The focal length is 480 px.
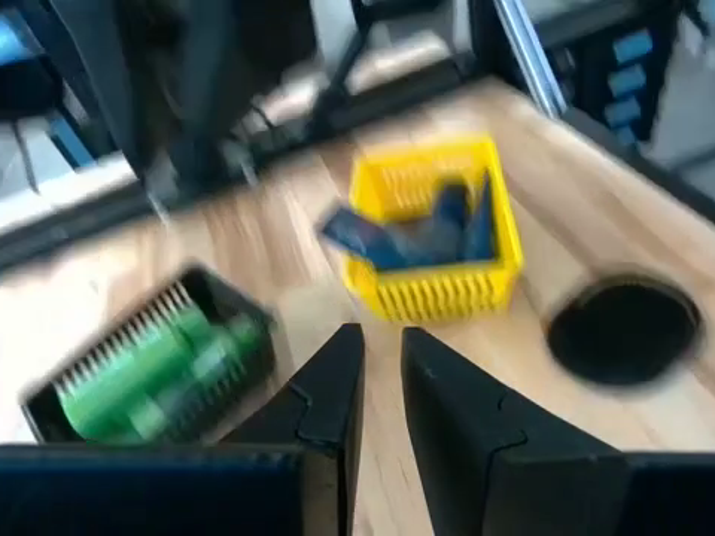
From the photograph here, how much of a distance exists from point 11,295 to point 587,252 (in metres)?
0.57

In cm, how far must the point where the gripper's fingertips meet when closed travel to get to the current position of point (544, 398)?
21.8

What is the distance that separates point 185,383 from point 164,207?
0.971 feet

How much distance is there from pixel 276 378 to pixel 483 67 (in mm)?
432

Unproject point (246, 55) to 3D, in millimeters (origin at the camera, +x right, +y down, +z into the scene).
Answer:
(-30, -57, 129)

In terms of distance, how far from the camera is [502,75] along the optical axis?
1.858 ft

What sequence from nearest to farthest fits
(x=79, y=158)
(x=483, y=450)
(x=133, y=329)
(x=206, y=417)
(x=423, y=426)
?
(x=483, y=450) < (x=423, y=426) < (x=206, y=417) < (x=133, y=329) < (x=79, y=158)

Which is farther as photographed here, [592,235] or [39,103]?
[592,235]

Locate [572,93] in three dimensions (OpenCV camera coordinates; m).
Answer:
(0.266, -0.217, 0.607)

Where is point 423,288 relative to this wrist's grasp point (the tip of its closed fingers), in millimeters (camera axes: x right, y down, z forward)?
(37, -7, 206)

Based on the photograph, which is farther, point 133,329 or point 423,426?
point 133,329

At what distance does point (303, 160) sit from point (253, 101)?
16.83 inches

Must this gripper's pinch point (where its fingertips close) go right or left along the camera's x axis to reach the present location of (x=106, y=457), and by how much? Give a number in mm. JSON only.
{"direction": "left", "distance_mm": 25}

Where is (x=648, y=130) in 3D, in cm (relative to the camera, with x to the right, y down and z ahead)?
(40.2, -19.0, 67.9)

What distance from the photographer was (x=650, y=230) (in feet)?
1.19

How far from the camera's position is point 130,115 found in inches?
4.22

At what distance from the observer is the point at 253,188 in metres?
0.54

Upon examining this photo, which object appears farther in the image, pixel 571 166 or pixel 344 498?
pixel 571 166

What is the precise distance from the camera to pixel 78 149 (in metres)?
1.50

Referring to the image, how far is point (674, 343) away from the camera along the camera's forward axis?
0.29m

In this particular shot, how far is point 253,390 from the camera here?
0.34 m

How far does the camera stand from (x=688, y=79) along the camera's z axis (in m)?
1.96

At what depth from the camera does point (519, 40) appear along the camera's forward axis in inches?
19.97

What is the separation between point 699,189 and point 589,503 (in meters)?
0.42

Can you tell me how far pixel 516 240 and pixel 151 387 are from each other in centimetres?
24.7

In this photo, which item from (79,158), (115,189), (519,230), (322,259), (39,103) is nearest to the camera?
(39,103)

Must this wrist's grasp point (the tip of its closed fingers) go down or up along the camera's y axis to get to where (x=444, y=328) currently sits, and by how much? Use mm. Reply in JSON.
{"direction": "down", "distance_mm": 23}
